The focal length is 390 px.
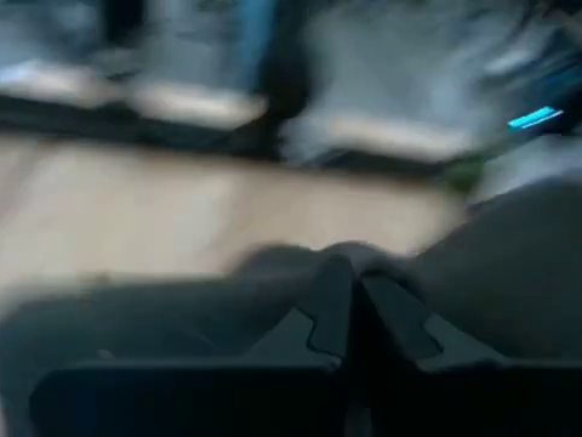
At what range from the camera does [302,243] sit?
427mm

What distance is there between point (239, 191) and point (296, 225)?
0.264 ft

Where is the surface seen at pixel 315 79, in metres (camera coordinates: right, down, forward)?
(0.032, -0.175, 0.496)

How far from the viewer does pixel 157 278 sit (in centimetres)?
35.6

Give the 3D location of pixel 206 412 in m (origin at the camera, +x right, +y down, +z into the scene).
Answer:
(-0.008, 0.018, 0.036)

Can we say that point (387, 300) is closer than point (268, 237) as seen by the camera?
Yes

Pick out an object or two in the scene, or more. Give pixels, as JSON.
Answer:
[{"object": "black garment", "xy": [286, 273]}]

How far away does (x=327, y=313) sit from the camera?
7.2 centimetres

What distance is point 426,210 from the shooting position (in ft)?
1.717

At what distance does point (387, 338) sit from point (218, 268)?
1.069 ft

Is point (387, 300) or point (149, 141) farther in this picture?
point (149, 141)

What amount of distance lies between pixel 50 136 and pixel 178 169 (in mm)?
152

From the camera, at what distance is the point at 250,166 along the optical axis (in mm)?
505

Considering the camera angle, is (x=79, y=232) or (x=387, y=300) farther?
(x=79, y=232)

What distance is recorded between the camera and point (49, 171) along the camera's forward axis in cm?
42.6

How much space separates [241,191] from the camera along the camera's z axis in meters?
0.468

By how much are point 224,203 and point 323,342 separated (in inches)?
15.53

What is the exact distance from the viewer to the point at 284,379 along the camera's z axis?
3.4 centimetres
